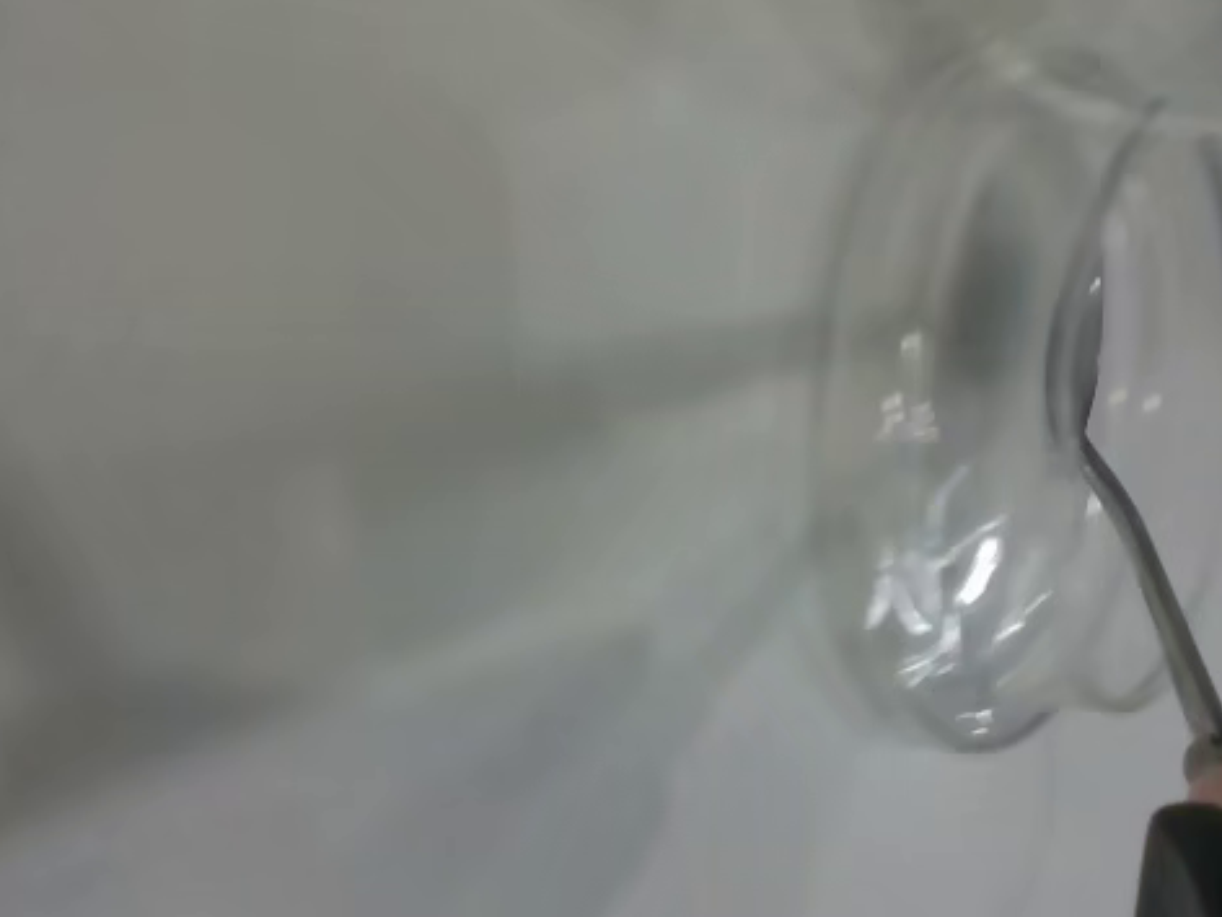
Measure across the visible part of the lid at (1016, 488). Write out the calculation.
Actual span ≈ 9.9 cm
Opposite edges: (984, 753), (1070, 59)
Apparent span = √((1070 - 984)² + (753 - 59)²) = 699 px
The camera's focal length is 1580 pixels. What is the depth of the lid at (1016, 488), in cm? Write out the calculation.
Depth = focal length · actual span / apparent span = 1580 · 9.9 / 699 = 22.4 cm
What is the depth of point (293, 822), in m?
0.123
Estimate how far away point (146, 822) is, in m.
0.112
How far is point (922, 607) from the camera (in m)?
0.208
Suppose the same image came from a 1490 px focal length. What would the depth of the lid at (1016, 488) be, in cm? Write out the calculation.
Depth = focal length · actual span / apparent span = 1490 · 9.9 / 699 = 21.1 cm
